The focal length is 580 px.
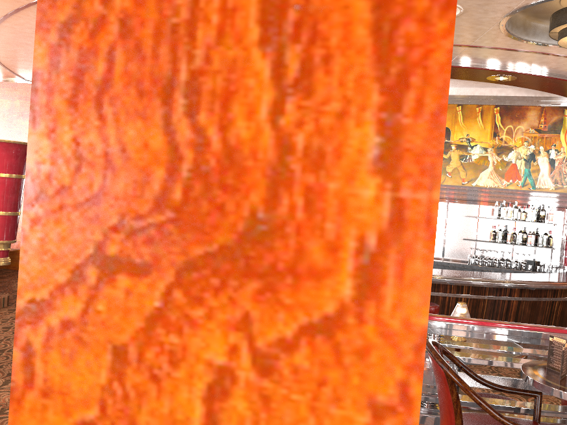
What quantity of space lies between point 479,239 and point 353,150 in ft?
31.8

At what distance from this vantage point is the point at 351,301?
43 cm

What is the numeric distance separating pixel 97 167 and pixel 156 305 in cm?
12

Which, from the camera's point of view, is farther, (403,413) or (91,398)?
(91,398)

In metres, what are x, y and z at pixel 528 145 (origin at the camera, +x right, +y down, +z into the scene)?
(3.84, -1.06, 9.15)

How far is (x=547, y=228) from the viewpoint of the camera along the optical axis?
9248 mm

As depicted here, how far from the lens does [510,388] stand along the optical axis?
286 cm

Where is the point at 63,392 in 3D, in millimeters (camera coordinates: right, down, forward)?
(-185, 152, 481)

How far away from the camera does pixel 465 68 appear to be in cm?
702

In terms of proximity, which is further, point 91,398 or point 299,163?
point 91,398

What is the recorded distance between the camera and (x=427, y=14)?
0.42 m

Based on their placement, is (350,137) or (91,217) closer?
(350,137)

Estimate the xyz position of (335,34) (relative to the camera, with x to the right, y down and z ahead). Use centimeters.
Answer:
(4, -13, 44)

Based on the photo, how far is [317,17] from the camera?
437 millimetres

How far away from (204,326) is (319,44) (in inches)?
9.3

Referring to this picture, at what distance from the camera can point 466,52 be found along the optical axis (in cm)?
655

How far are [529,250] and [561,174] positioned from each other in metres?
1.29

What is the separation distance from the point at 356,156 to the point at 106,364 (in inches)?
10.5

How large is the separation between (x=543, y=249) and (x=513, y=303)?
2549 mm

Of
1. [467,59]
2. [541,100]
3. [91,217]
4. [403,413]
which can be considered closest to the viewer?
[403,413]

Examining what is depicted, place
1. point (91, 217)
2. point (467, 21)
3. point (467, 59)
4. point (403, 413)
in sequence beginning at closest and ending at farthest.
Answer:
point (403, 413) → point (91, 217) → point (467, 21) → point (467, 59)

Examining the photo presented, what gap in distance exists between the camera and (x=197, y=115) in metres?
0.46

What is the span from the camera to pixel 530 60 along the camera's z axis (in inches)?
263
